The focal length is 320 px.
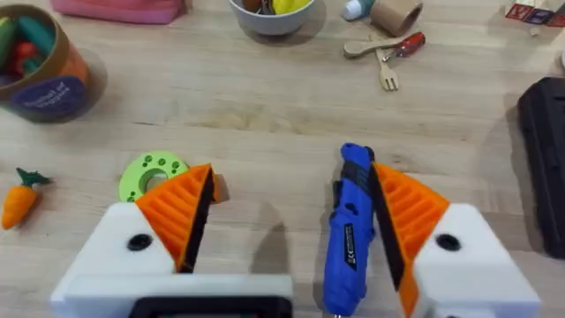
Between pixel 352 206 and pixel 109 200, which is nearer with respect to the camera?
pixel 352 206

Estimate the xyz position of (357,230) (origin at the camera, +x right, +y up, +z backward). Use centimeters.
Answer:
(7.9, -8.5, -36.3)

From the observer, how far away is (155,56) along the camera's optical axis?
0.514 metres

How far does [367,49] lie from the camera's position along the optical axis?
1.641ft

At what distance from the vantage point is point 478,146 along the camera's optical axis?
448 millimetres

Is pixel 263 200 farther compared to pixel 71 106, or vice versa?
pixel 71 106

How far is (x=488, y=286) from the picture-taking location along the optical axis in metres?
0.103

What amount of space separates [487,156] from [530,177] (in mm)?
57

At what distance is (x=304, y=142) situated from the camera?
1.483ft

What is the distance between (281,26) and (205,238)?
0.317m

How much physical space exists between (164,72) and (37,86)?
16.2cm

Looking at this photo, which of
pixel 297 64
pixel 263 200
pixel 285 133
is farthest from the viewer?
pixel 297 64

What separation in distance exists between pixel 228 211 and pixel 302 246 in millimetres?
104

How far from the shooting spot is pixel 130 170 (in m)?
0.415

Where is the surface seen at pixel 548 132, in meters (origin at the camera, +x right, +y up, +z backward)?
(0.326, 0.028, -0.402)

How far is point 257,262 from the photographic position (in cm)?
39.0

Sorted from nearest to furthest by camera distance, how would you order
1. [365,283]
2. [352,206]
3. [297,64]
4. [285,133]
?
[365,283] < [352,206] < [285,133] < [297,64]

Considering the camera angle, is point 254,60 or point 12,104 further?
point 254,60

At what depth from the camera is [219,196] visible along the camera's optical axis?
1.385 feet

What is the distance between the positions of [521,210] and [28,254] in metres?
0.618

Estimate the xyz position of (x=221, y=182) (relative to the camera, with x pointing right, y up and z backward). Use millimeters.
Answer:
(-87, -37, -430)

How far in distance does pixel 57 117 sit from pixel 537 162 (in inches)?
25.72

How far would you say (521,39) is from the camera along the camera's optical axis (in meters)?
0.522
